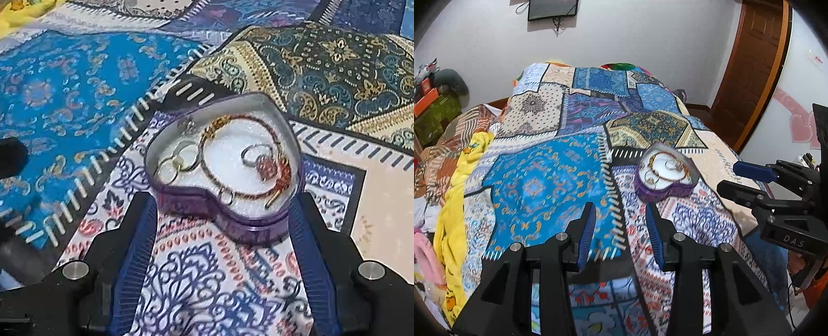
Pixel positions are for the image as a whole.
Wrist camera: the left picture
Input: At what distance from the camera does the heart-shaped purple tin located at (230, 218) appear, in m? No need to be exact.
Output: 0.20
Input: What depth does the camera see the surface at (165, 296) at, in m? No need to be exact.
Output: 0.20
Input: what is distance of the reddish stone located at (264, 163) to the camera
In m, please. No need to be exact.
Output: 0.22
